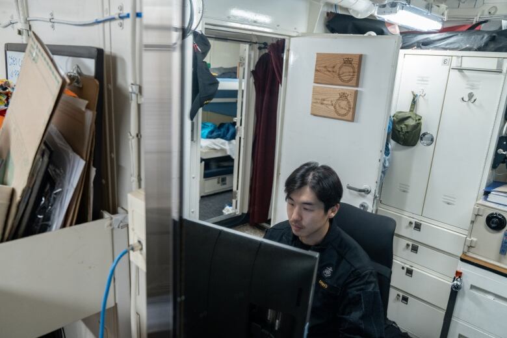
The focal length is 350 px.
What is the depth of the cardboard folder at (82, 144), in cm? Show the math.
Edges: (80, 75), (71, 225)
Real size: about 39.4 cm
Apparent size = sqrt((80 - 71)^2 + (225 - 75)^2) = 150 px
Distance from the camera = focal length * real size / apparent size = 350 * 39.4 / 150 = 91.9 cm
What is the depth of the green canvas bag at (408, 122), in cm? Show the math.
Edges: (412, 91), (409, 147)
Real size: about 35.6 cm
Apparent size = sqrt((412 - 409)^2 + (147 - 91)^2) = 56 px
Distance from the camera = focal length * real size / apparent size = 350 * 35.6 / 56 = 222.5 cm
